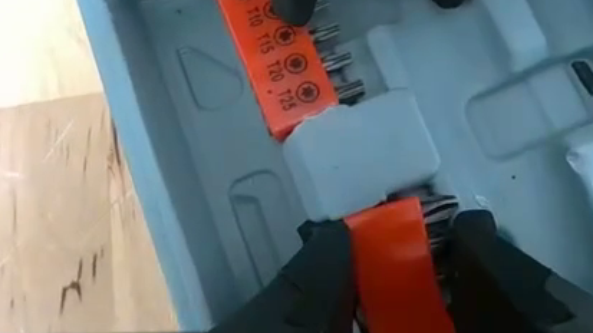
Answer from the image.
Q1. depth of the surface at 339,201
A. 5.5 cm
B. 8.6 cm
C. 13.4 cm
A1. B

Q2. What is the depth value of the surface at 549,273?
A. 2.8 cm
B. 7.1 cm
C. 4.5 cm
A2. B

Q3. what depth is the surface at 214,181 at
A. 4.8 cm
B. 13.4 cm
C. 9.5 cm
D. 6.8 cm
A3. C

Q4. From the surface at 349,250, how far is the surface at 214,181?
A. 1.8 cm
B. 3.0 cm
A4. B

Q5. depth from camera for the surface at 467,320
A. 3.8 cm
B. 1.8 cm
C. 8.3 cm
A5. C

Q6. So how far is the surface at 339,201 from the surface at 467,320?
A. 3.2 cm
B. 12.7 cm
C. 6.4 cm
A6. A

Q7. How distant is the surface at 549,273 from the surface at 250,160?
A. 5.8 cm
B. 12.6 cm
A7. A

